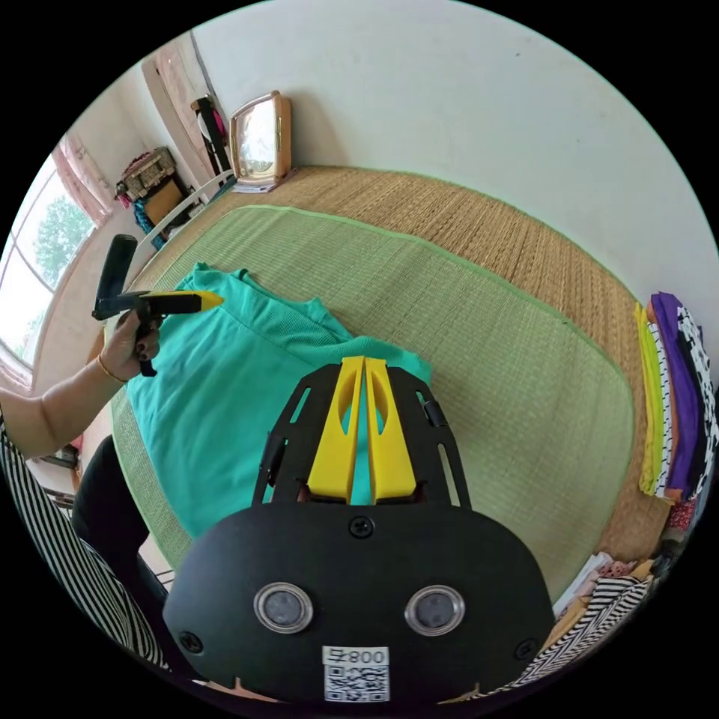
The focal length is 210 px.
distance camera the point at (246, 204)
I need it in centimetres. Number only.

50.3

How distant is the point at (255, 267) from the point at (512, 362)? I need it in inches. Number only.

18.2

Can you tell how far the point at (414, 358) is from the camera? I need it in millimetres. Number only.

240

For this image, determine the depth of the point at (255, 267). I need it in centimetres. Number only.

35.8

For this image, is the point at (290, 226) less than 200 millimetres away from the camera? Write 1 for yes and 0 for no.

0

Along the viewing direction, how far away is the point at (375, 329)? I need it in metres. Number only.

0.268

